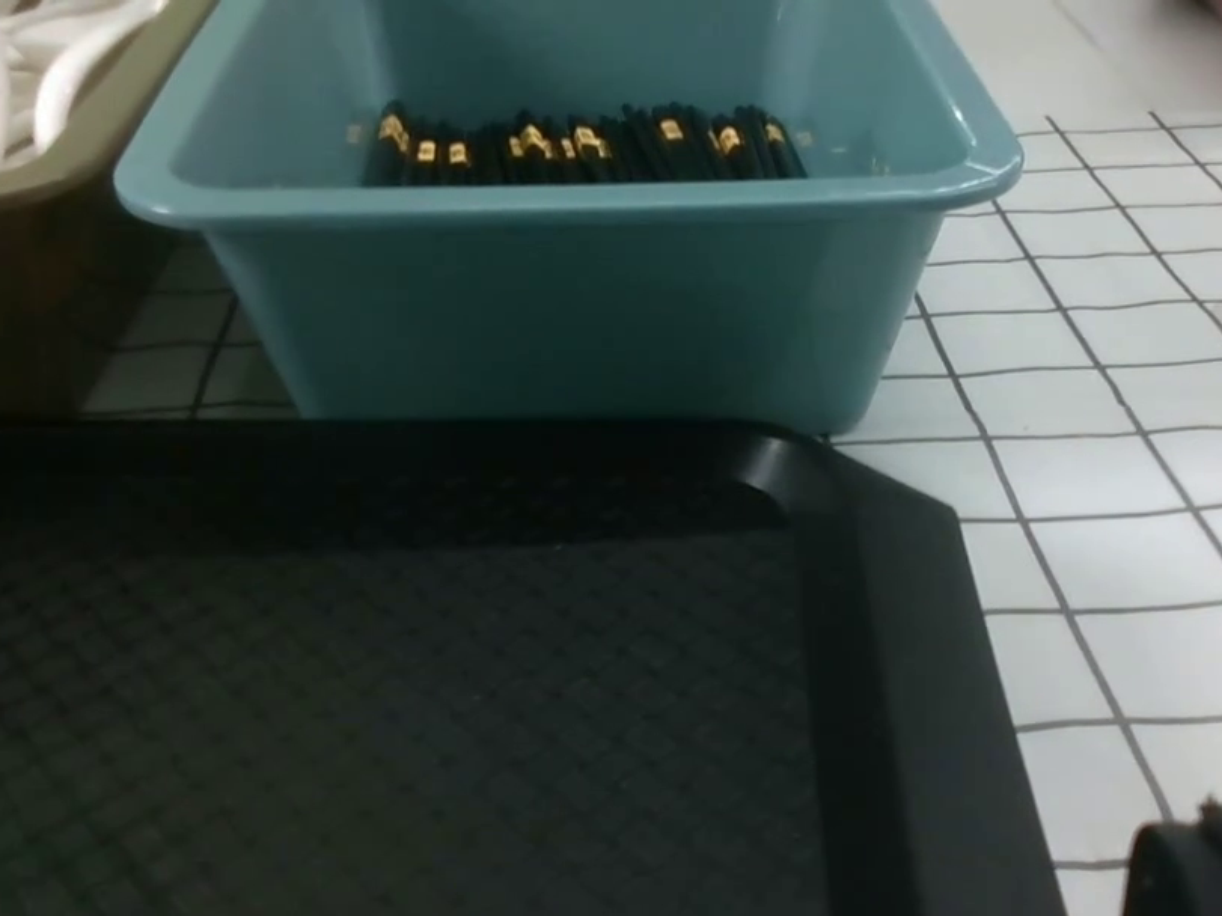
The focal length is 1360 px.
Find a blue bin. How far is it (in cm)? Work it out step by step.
Location: (547, 303)
Endpoints: (140, 218), (942, 218)
Size in pixels = 942 - 140 = 802 px
True size ≈ 19.7 cm
Distance = focal length · true size / size in pixels = 1360 · 19.7 / 802 = 33.4 cm
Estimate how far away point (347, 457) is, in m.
0.389
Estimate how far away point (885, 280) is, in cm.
36.5
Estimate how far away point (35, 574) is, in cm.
35.7
